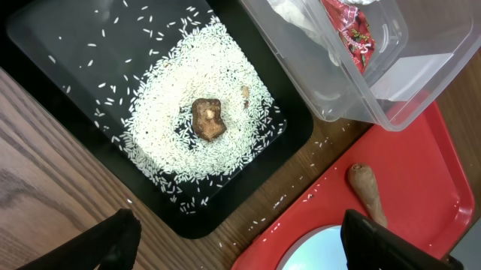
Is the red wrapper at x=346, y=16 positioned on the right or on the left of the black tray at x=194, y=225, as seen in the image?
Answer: right
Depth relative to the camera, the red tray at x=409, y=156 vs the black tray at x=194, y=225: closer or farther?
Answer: farther
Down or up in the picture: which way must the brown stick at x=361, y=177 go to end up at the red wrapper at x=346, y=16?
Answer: up
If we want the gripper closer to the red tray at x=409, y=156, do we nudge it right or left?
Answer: right
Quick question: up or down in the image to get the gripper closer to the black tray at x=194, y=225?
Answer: down
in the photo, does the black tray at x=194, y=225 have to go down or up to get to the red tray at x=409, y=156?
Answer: up
